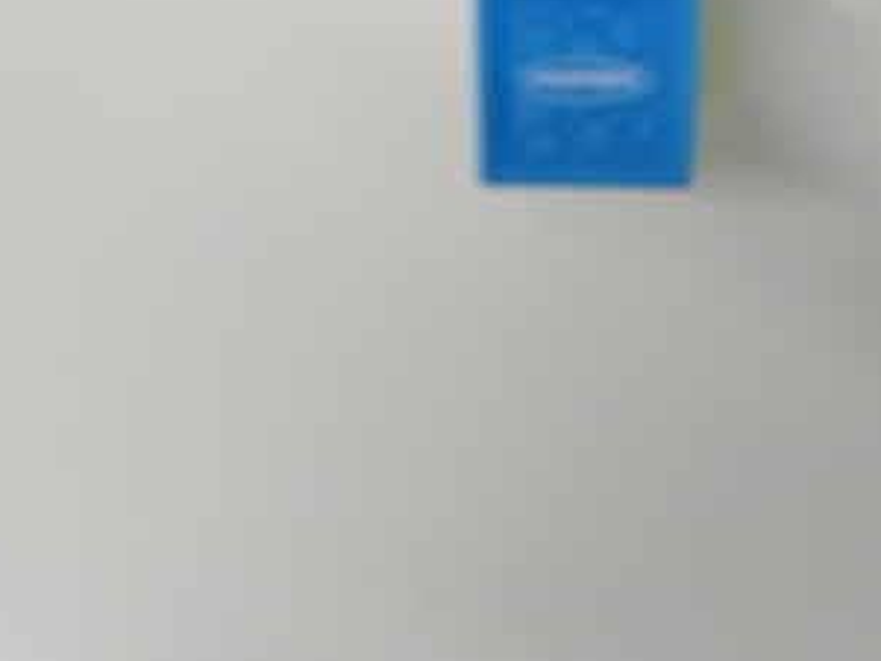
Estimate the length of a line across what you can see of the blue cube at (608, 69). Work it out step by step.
Physical size: about 5.1 cm
Endpoints: (483, 69), (697, 69)
Size in pixels = 697 - 483 = 214 px
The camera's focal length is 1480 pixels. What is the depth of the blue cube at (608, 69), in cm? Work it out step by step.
Distance = focal length * physical size / size in pixels = 1480 * 5.1 / 214 = 35.3 cm
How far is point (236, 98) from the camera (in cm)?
46.4
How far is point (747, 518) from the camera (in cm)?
50.2
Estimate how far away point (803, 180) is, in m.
0.470
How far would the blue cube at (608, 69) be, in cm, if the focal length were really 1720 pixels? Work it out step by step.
Distance = focal length * physical size / size in pixels = 1720 * 5.1 / 214 = 41.0 cm
